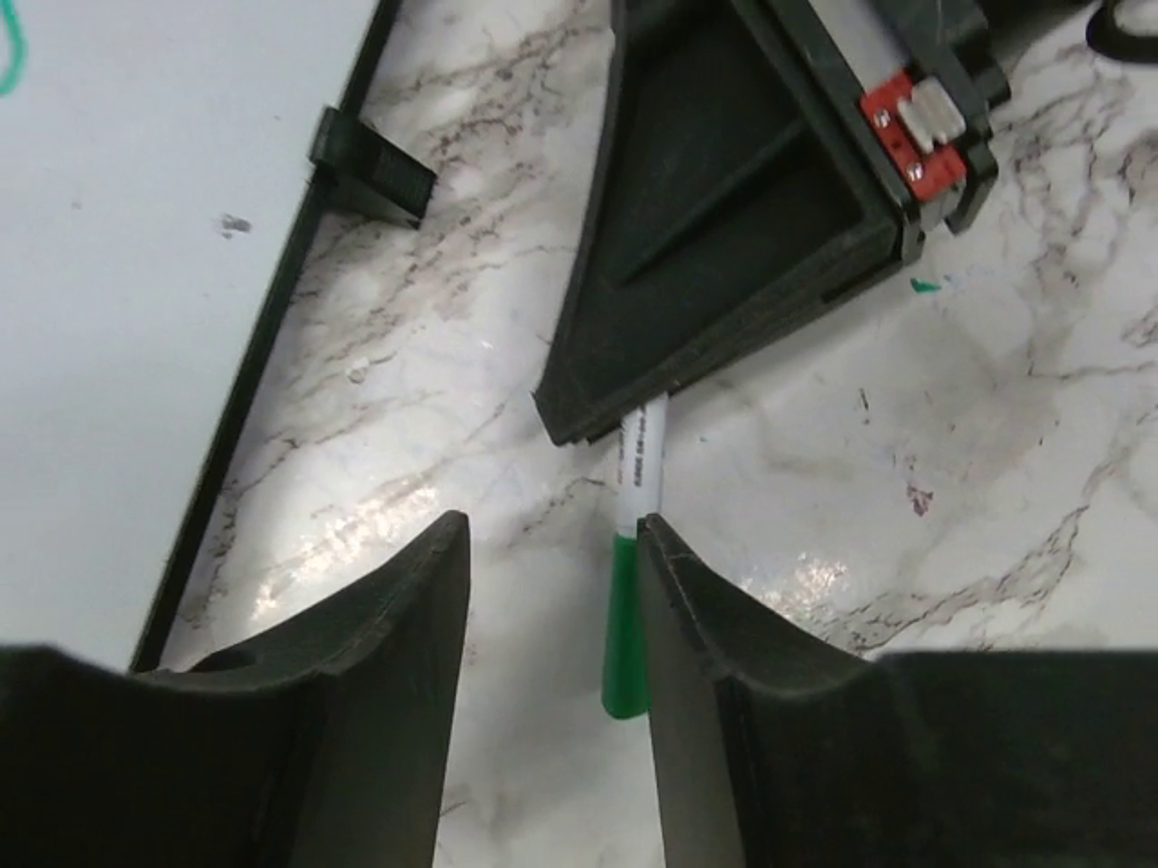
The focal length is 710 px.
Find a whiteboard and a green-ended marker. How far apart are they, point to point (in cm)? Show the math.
Whiteboard: pixel (158, 118), depth: about 14.3 cm
Green-ended marker: pixel (641, 433), depth: about 15.5 cm
Gap in the image plane: about 11.8 cm
Depth gap = 15.5 - 14.3 = 1.2 cm
Distance = sqrt(gap in the image plane^2 + depth gap^2) = sqrt(11.8^2 + 1.2^2) = 11.9 cm
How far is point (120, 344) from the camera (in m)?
0.14
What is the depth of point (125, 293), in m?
0.14
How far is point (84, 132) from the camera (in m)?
0.14
